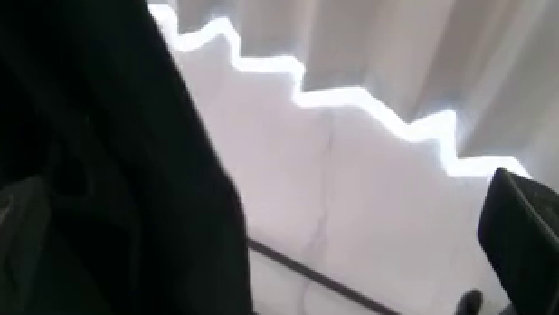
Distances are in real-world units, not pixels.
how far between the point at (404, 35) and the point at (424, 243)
about 45 centimetres
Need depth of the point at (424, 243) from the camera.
about 132 centimetres
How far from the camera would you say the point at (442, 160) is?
about 143 centimetres
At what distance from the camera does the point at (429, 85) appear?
about 134 centimetres
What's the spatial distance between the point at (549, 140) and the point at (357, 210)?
about 42 centimetres
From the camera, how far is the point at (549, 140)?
about 129 centimetres
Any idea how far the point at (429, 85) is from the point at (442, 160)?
about 19 centimetres
